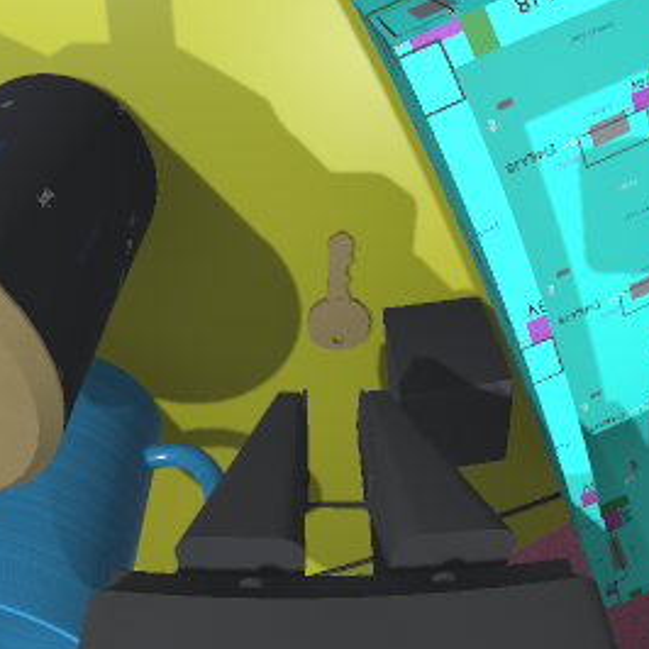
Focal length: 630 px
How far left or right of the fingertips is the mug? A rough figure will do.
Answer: 8 centimetres to the left
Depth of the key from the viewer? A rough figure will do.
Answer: 23 centimetres
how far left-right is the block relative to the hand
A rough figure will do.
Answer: 4 centimetres to the right
